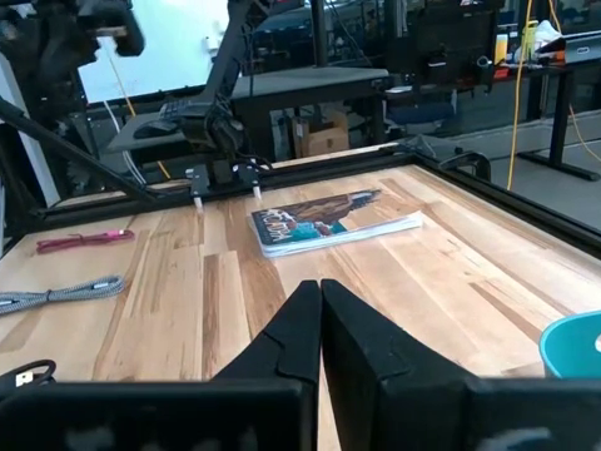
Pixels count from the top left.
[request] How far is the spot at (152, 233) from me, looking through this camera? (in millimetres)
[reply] About 619 millimetres.
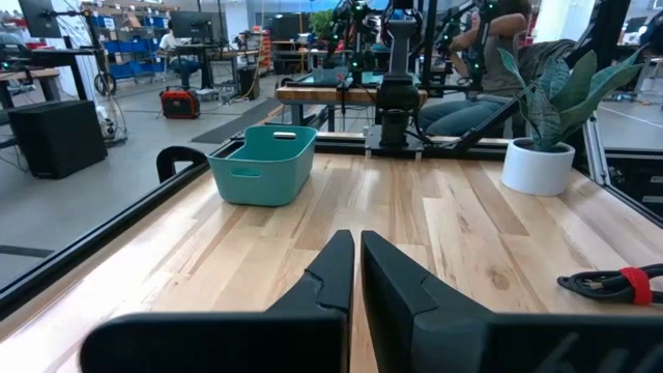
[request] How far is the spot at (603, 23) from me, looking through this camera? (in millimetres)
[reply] About 573 millimetres.
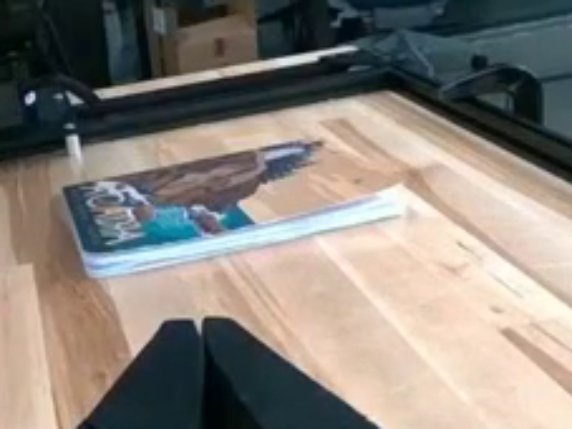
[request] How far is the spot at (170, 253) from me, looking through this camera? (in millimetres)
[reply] About 508 millimetres.
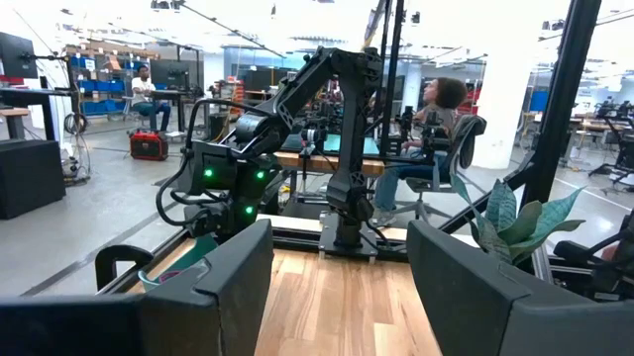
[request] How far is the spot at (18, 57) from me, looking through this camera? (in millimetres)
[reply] About 3263 millimetres.
